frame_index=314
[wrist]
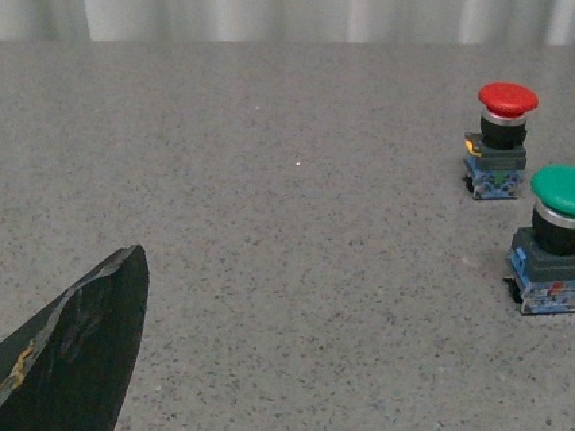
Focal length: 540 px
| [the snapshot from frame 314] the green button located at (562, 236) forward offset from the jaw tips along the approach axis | 127 millimeters |
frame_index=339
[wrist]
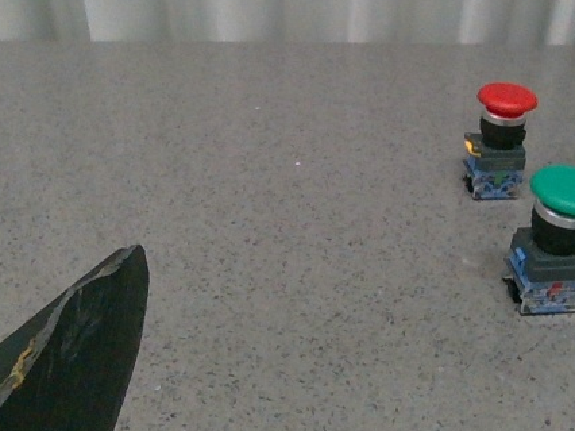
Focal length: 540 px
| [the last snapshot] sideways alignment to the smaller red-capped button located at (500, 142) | 116 millimeters right |
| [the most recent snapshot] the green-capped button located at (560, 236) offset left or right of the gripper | 113 millimeters right |
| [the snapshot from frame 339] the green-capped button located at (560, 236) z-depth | 265 millimeters |
